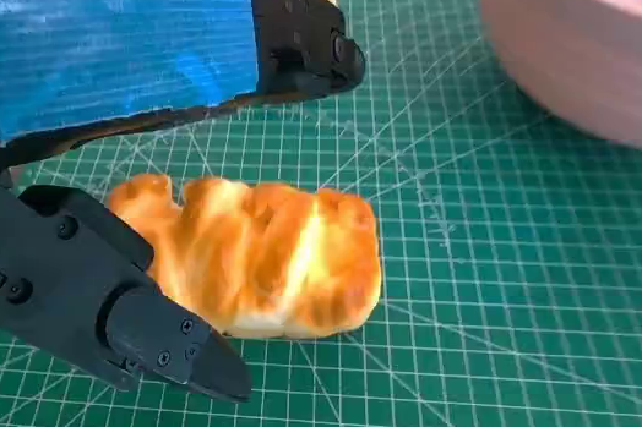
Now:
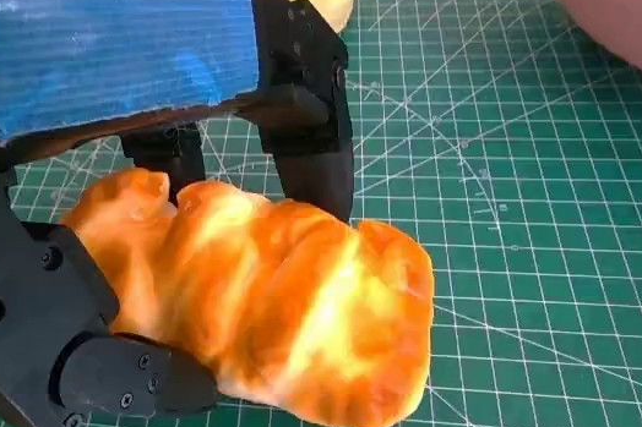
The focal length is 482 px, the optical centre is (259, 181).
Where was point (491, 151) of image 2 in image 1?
[444, 181]
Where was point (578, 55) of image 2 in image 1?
[517, 101]
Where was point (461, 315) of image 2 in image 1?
[415, 314]
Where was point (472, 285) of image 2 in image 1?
[425, 291]
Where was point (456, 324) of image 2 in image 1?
[411, 322]
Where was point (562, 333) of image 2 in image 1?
[495, 329]
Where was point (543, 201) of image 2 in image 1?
[483, 222]
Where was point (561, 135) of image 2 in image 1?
[500, 168]
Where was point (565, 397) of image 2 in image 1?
[495, 378]
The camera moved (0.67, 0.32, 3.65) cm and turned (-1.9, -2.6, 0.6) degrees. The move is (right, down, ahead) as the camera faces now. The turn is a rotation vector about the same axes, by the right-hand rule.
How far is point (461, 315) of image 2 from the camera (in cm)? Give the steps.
Same point in image 1: (415, 314)
Lens distortion: small
With the camera's turn undone = (415, 314) rotated by (1.9, 2.6, -0.6) degrees = (439, 297)
Disparity in x = 439 - 461 = -22 px
Pixels from centre = 439 - 259 = 180 px
Depth = (focal length * move right - pixels from centre * move ahead) / disparity = (482 * 0.67 - 180 * 3.65) / (-22) = (322.94 - 657) / (-22) = -334.06 / (-22) = 15.2 cm
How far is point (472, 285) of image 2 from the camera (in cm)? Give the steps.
Same point in image 1: (425, 291)
Lens distortion: small
With the camera's turn undone = (425, 291) rotated by (1.9, 2.6, -0.6) degrees = (450, 274)
Disparity in x = 450 - 472 = -22 px
Pixels from centre = 450 - 259 = 191 px
Depth = (focal length * move right - pixels from centre * move ahead) / disparity = (482 * 0.67 - 191 * 3.65) / (-22) = (322.94 - 697.15) / (-22) = -374.21 / (-22) = 17.0 cm
